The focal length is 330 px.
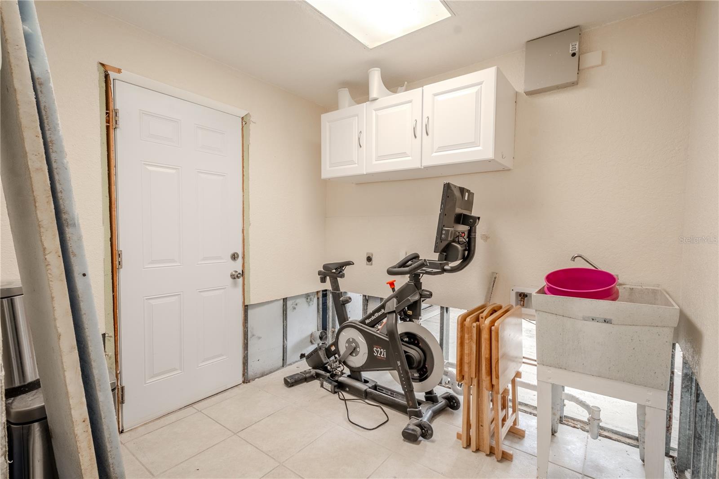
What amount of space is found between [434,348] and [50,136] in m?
2.29

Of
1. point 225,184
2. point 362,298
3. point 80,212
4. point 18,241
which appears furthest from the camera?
point 362,298

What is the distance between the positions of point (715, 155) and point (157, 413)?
11.2 ft

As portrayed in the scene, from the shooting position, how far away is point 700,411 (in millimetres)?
1595

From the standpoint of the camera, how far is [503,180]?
243 cm

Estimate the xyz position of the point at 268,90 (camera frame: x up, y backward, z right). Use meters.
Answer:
(1.33, -2.94, -0.81)

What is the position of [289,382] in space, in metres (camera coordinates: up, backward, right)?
(-1.21, -2.80, -0.59)

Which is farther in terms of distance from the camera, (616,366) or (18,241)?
(616,366)

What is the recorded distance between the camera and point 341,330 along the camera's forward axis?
263 centimetres

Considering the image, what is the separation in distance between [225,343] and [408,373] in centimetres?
155

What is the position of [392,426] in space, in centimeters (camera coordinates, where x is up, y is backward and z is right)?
(-128, -225, 22)

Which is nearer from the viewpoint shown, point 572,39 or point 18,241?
point 18,241

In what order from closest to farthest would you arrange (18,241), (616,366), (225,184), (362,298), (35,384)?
(18,241) → (35,384) → (616,366) → (225,184) → (362,298)

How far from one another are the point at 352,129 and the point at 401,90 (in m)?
0.53

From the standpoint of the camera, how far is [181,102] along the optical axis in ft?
7.98

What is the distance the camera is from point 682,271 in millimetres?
1807

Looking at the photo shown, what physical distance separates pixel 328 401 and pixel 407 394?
2.33 feet

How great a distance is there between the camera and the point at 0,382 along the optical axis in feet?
2.13

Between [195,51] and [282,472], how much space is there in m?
2.86

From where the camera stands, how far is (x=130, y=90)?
216cm

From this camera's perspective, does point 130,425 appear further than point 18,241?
Yes

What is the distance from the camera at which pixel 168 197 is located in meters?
2.37

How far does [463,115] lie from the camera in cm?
216
